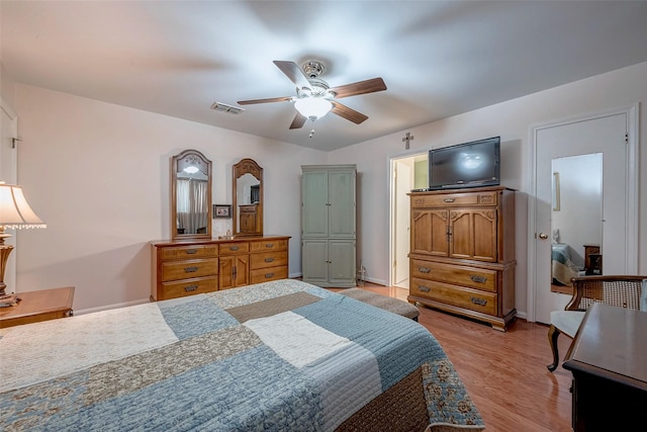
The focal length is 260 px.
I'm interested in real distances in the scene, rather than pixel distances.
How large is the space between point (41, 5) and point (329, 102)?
1.91 metres

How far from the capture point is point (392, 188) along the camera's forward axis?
4.27 meters

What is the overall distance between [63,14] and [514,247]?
4.40 metres

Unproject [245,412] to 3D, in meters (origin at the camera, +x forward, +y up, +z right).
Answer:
(0.71, -0.53, -0.21)

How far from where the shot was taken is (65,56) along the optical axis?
2.12m

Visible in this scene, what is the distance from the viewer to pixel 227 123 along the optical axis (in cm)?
372

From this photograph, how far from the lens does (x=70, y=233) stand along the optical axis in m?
2.87

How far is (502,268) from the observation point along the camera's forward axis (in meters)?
2.68

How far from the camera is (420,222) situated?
3.36 meters

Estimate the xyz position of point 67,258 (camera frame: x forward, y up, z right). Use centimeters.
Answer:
(284, -46, -280)

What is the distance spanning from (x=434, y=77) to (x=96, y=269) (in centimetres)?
417

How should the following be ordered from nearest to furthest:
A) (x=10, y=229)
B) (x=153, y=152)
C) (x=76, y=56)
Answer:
(x=76, y=56) < (x=10, y=229) < (x=153, y=152)

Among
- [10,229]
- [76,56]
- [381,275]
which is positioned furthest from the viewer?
[381,275]

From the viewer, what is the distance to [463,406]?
1188 millimetres

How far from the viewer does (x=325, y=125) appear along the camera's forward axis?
3762mm

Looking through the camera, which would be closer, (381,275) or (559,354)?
(559,354)

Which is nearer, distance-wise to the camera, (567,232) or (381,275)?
(567,232)

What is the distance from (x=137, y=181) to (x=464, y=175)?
402 centimetres

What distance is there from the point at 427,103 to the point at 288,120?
1.75 metres

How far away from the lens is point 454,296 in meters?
3.01

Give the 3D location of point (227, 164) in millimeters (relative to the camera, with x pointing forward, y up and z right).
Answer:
(4016, 797, -1476)

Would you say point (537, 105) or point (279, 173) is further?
point (279, 173)

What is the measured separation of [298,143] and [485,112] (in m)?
2.86
